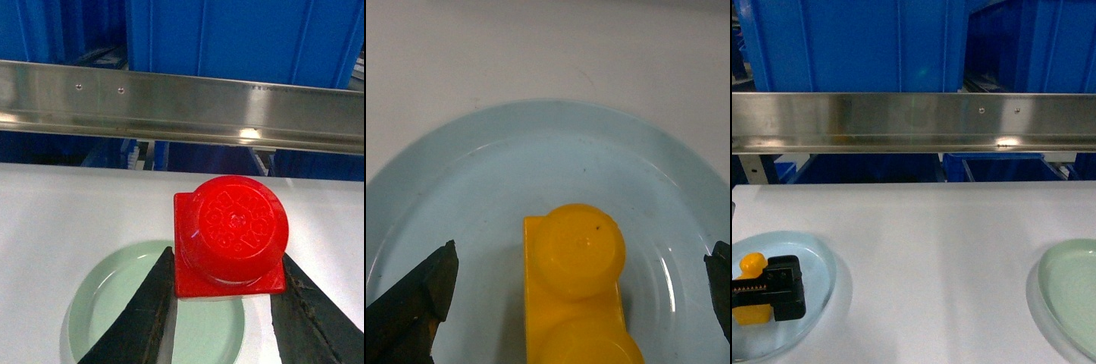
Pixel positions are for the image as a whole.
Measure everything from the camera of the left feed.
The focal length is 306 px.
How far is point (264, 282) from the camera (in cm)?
8.3
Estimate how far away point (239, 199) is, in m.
0.079
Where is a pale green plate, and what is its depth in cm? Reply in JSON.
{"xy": [115, 303], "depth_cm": 33.0}
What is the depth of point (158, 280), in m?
0.079
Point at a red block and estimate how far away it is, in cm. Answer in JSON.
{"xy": [232, 227], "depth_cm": 7.4}
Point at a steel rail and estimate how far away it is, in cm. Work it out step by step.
Location: (175, 106)
Opposite edges: (187, 142), (192, 76)
Apparent size = √((192 - 187)² + (142 - 76)²) = 66 px
True size ≈ 9.5 cm
Depth = focal length · true size / apparent size = 306 · 9.5 / 66 = 44.0 cm
